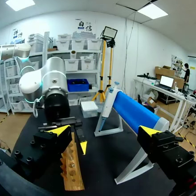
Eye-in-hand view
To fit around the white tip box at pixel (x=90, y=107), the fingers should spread 11.7 cm.
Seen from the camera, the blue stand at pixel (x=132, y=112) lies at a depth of 25.0 cm.
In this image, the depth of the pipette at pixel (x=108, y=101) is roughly 35.0 cm.
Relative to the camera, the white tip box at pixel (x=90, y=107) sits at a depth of 64.5 cm.
